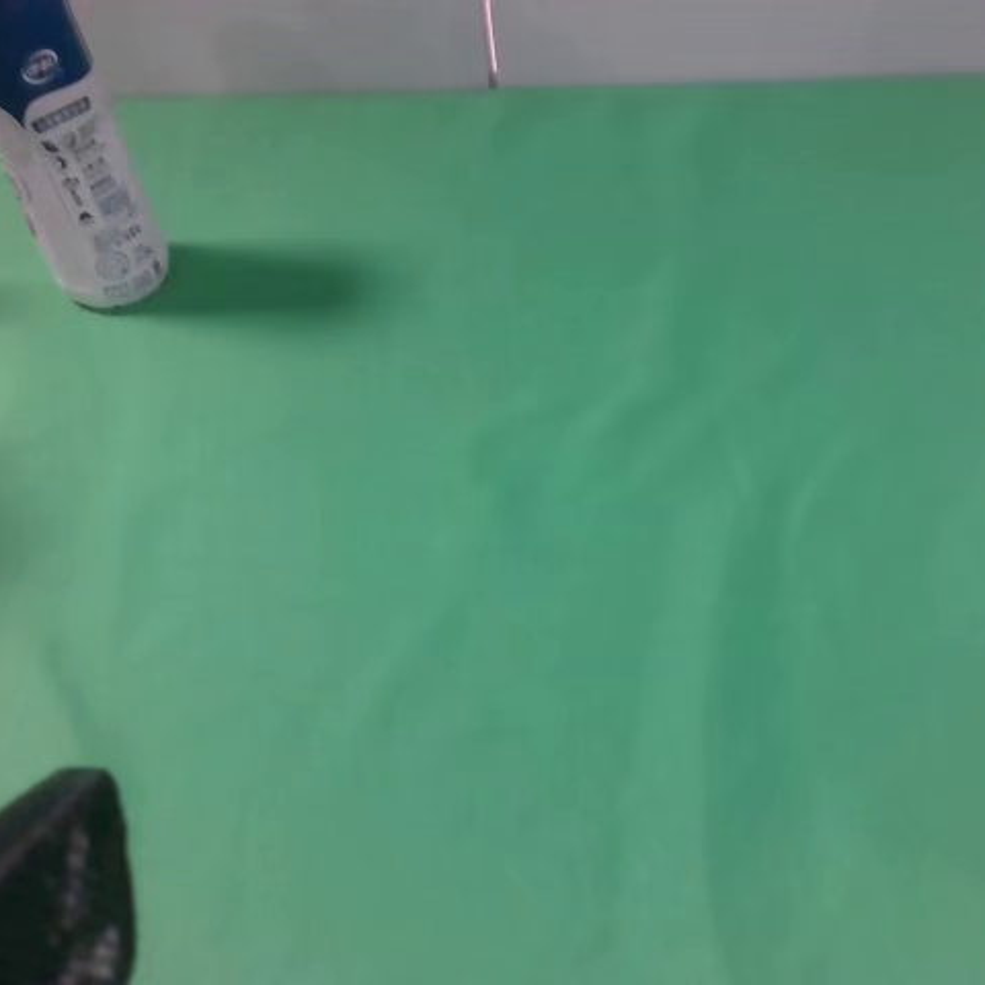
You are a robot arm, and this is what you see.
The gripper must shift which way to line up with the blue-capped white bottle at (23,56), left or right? Left.
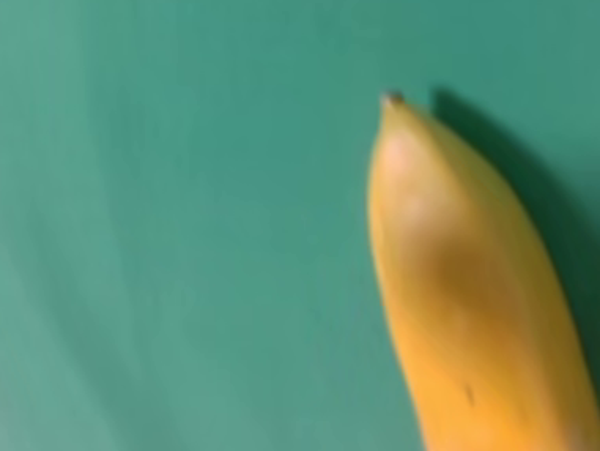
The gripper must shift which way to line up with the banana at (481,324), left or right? Right.
